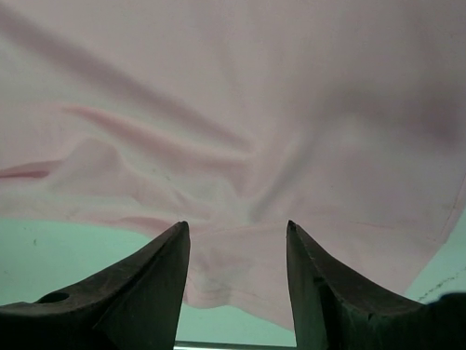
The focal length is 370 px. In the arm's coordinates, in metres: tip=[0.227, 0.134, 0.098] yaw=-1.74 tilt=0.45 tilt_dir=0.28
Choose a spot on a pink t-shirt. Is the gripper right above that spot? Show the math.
Pink t-shirt: pixel (236, 100)
Spot straight below the gripper: (272, 152)
Error right in the image ~ -0.021 m
Error up in the image ~ 0.031 m
Image right, in the arm's axes = (cos(yaw), sin(yaw)) = (cos(-1.74), sin(-1.74)) = (-0.168, -0.986)
Image up, in the arm's axes = (-sin(yaw), cos(yaw)) = (0.986, -0.168)
Move = error right * image right + error up * image up = -0.021 * (-0.168, -0.986) + 0.031 * (0.986, -0.168) = (0.034, 0.015) m
Goal = tip + move = (0.227, 0.134) + (0.034, 0.015) = (0.261, 0.149) m
Length of the move = sqrt(0.034**2 + 0.015**2) = 0.037 m
Lined up (within 0.02 m)? 0.037 >= 0.02, so no
